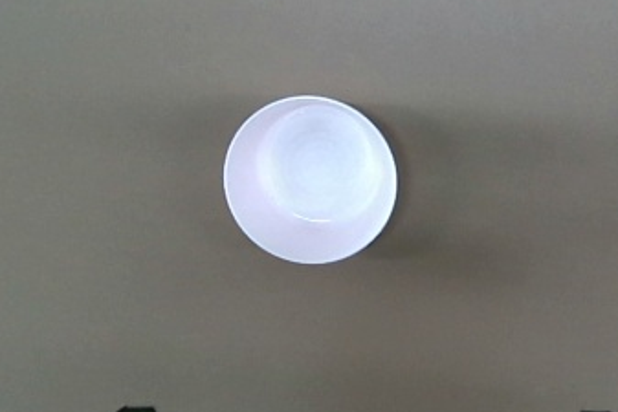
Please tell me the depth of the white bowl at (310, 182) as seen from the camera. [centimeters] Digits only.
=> 53.7
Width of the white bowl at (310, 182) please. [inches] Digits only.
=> 4.8
